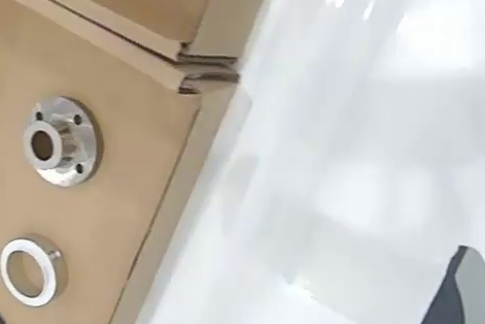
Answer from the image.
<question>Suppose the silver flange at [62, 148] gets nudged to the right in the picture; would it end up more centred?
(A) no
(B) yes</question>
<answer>B</answer>
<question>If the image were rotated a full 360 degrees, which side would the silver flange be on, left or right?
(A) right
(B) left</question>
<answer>B</answer>
